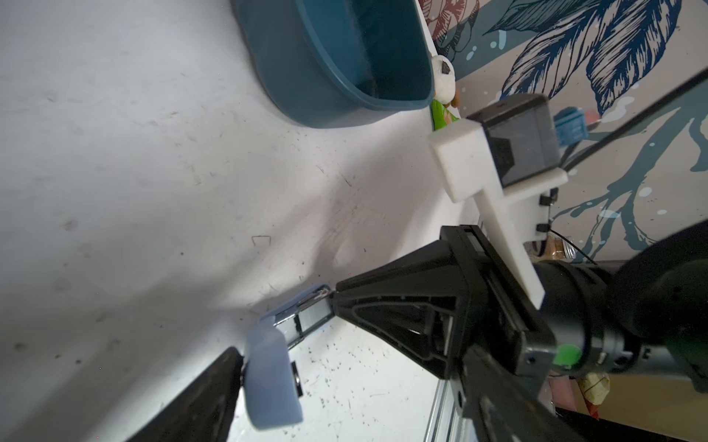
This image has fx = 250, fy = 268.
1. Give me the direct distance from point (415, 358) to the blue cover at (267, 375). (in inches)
approximately 4 in
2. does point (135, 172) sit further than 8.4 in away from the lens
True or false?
false
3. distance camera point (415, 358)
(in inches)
approximately 6 in
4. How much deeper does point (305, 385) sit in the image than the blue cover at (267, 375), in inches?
approximately 3 in
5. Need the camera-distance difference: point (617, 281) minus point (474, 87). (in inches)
approximately -15 in
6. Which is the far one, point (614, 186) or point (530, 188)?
point (614, 186)
